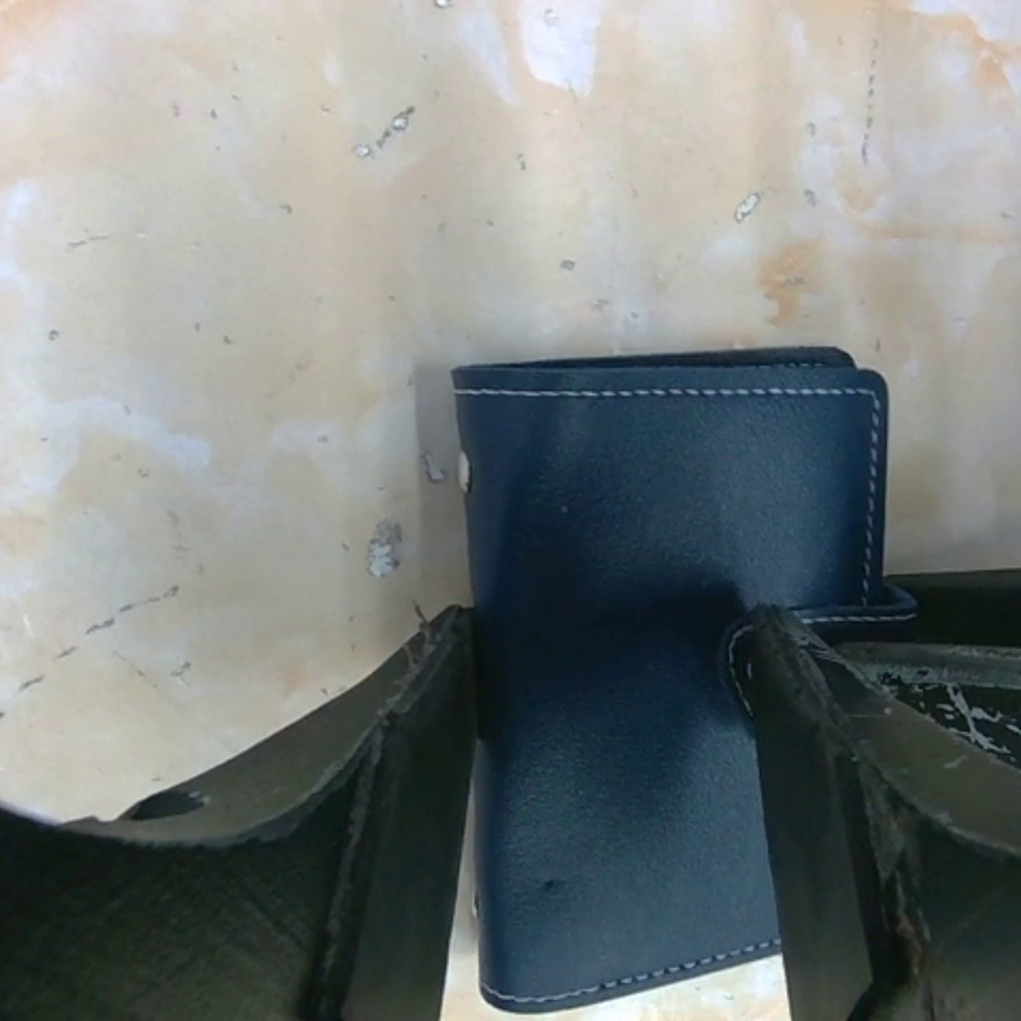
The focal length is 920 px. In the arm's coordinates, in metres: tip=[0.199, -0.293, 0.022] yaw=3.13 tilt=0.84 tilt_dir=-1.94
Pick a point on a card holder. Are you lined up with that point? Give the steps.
Card holder: pixel (677, 483)
Spot straight below the gripper: (614, 630)
Offset right in the image ≈ 0.009 m
Offset up in the image ≈ 0.023 m
Image right, in the arm's axes = (cos(yaw), sin(yaw)) = (cos(3.13), sin(3.13)) = (-1.000, 0.012)
Image up, in the arm's axes = (-sin(yaw), cos(yaw)) = (-0.012, -1.000)
Move = offset right × image right + offset up × image up = 0.009 × (-1.000, 0.012) + 0.023 × (-0.012, -1.000) = (-0.009, -0.023) m
Target = tip + move = (0.199, -0.293) + (-0.009, -0.023) = (0.190, -0.316) m
Distance to move = √((-0.009)² + (-0.023)²) = 0.025 m
Lined up (within 0.02 m)? 0.025 ≥ 0.02, so no
